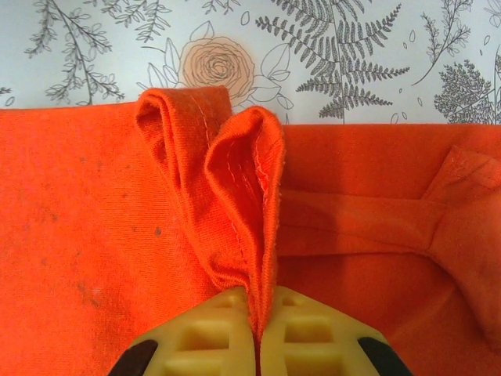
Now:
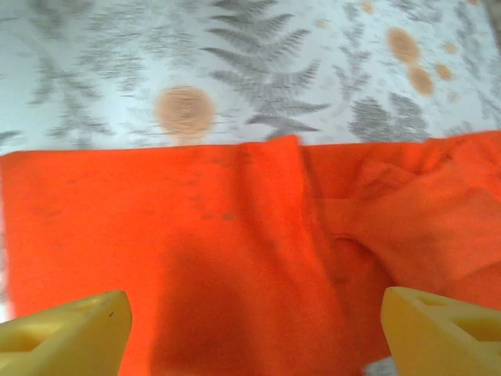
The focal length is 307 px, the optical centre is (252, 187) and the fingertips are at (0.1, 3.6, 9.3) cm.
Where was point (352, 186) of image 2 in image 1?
[431, 183]
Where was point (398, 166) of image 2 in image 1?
[496, 158]
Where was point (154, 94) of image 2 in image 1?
[181, 46]
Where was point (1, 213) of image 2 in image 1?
out of view
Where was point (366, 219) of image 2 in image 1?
[448, 230]
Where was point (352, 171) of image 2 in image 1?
[432, 162]
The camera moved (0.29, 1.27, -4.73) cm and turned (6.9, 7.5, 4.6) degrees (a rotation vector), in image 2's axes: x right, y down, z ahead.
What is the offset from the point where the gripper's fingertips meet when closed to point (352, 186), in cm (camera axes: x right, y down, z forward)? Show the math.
Match in image 1: (431, 183)
Lens distortion: small
With the camera's turn undone = (431, 183) rotated by (-6.9, -7.5, -4.6) degrees = (382, 207)
Parallax in x = 382 - 352 = 30 px
Pixels from centre = 382 - 252 = 130 px
Depth = (focal length × move right - pixels from centre × move ahead) / parallax = (307 × 0.29 - 130 × (-4.73)) / 30 = (89.03 - (-614.9)) / 30 = 703.93 / 30 = 23.5 cm
Right of the camera = (x - centre x) × depth / focal length = (352 - 252) × 23.5 / 307 = 7.7 cm
Down from the camera = (y - centre y) × depth / focal length = (186 - 187) × 23.5 / 307 = -0.1 cm
From the fingertips = (right, down, depth) - fingertips = (7.7, -0.1, 23.5) - (0.1, 3.6, 9.3) = (7.6, -3.7, 14.2) cm
Is that point where the fingertips would close? no
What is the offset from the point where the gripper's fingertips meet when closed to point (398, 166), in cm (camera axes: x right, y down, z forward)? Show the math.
Match in image 1: (496, 158)
Lens distortion: small
With the camera's turn undone = (496, 158) rotated by (-6.9, -7.5, -4.6) degrees = (434, 180)
Parallax in x = 434 - 398 = 36 px
Pixels from centre = 434 - 252 = 182 px
Depth = (focal length × move right - pixels from centre × move ahead) / parallax = (307 × 0.29 - 182 × (-4.73)) / 36 = (89.03 - (-860.86)) / 36 = 949.89 / 36 = 26.4 cm
Right of the camera = (x - centre x) × depth / focal length = (398 - 252) × 26.4 / 307 = 12.6 cm
Down from the camera = (y - centre y) × depth / focal length = (166 - 187) × 26.4 / 307 = -1.8 cm
From the fingertips = (right, down, depth) - fingertips = (12.6, -1.8, 26.4) - (0.1, 3.6, 9.3) = (12.5, -5.4, 17.1) cm
Is that point where the fingertips would close? no
